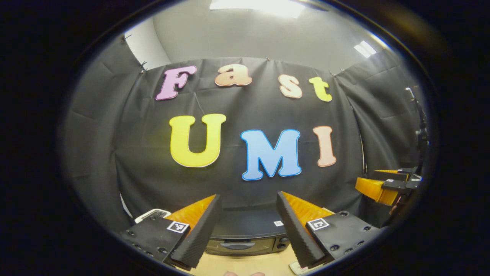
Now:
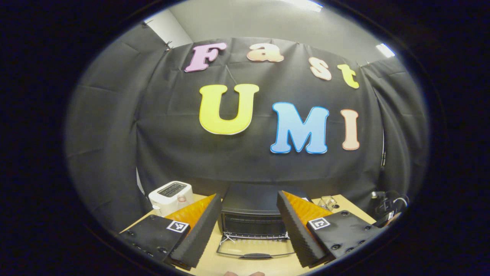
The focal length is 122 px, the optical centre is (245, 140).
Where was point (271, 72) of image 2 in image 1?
[239, 97]
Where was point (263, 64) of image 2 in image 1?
[230, 89]
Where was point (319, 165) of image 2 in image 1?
[295, 186]
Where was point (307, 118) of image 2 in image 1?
[278, 143]
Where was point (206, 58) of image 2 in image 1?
[176, 84]
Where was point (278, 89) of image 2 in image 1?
[247, 115]
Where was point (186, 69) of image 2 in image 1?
[157, 97]
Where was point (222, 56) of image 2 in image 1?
[191, 81]
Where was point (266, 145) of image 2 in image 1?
[237, 174]
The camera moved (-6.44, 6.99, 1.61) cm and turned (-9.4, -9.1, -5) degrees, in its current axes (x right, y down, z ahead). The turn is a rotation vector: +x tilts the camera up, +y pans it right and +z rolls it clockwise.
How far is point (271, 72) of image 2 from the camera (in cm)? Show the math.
Match in image 1: (239, 97)
Lens distortion: too large to triangulate
Depth ≈ 66.8 cm
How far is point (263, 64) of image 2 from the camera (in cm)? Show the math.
Match in image 1: (230, 89)
Lens distortion: too large to triangulate
Depth ≈ 67.4 cm
